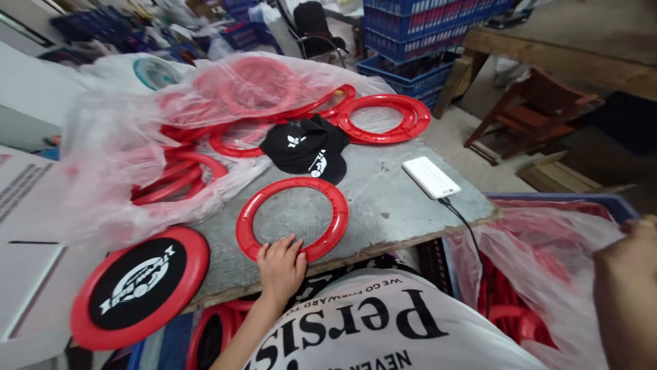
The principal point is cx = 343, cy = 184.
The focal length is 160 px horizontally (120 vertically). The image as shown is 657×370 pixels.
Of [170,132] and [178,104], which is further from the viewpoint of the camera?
[170,132]

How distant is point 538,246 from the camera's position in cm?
62.8

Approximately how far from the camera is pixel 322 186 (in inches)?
17.93

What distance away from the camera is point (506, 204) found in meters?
0.659

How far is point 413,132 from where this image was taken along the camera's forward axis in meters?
0.492

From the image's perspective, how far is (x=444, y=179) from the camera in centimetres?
38.9

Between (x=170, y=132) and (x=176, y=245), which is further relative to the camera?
(x=170, y=132)

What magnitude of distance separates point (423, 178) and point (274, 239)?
16.63 inches

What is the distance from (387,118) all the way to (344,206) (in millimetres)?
442

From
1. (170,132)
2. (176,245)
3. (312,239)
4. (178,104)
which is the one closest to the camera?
(312,239)

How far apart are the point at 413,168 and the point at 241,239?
49.9 cm

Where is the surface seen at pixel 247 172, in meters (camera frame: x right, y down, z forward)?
(-0.306, -0.051, 0.515)

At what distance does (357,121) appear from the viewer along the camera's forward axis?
57.4cm

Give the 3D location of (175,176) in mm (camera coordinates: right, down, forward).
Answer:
(-559, -35, 538)

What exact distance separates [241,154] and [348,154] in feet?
1.274

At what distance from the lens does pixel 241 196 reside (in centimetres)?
50.2

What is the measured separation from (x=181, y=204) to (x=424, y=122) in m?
0.750

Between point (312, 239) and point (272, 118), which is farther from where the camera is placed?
point (272, 118)

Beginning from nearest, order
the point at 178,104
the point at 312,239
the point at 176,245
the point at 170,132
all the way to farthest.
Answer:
the point at 312,239 → the point at 176,245 → the point at 178,104 → the point at 170,132

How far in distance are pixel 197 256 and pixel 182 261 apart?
0.112 feet

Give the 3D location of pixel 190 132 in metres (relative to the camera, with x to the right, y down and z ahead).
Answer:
(-0.556, -0.250, 0.586)

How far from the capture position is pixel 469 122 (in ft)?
4.220

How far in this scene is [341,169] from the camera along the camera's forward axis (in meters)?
0.485
